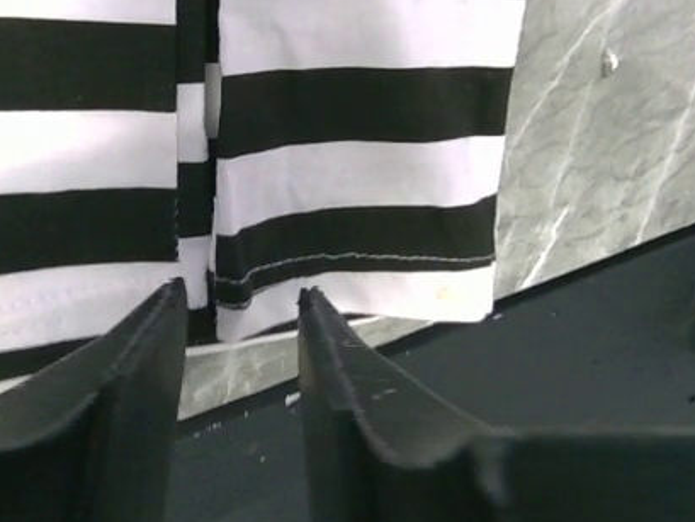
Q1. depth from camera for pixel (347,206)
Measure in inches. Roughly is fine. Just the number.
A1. 7

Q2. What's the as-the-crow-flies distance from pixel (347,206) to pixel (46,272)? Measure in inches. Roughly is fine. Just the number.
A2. 3

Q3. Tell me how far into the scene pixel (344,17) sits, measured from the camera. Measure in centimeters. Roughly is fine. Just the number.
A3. 16

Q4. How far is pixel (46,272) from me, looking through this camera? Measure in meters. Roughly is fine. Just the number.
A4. 0.15

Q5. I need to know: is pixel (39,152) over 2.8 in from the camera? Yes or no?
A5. Yes.

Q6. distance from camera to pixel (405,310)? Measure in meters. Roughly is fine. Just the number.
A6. 0.20

